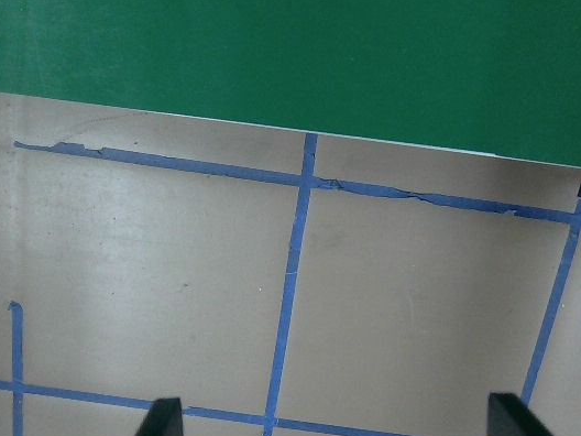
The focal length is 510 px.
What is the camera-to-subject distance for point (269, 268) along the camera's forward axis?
1.518 ft

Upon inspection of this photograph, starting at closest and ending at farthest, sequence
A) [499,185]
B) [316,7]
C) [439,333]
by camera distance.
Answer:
[316,7] < [499,185] < [439,333]

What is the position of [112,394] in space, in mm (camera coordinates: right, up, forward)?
(-174, -173, 500)

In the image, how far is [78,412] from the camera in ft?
1.662

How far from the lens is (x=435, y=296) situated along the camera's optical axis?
0.466 meters

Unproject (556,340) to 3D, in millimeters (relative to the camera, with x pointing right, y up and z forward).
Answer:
(248, -114, 474)

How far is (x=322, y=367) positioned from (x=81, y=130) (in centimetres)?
30.4

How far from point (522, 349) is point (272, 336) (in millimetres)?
234

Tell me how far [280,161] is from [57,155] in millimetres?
191

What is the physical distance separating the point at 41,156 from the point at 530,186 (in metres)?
0.422

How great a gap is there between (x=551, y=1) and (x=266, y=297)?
320 millimetres

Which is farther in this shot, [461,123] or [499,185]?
[499,185]

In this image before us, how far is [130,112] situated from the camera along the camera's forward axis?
1.413 feet

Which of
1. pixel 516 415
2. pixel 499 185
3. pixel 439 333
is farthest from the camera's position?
pixel 439 333

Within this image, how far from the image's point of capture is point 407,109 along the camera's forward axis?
0.350 m

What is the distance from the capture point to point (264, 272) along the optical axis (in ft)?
1.522

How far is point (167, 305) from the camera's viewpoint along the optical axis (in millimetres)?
475

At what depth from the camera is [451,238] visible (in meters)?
0.451

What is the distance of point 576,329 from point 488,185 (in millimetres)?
165

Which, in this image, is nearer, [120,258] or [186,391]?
[120,258]

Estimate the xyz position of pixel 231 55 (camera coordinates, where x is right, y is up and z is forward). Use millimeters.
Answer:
(-40, 110, 347)

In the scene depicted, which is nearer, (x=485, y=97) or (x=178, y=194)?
(x=485, y=97)

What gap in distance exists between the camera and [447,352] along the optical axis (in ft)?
1.573
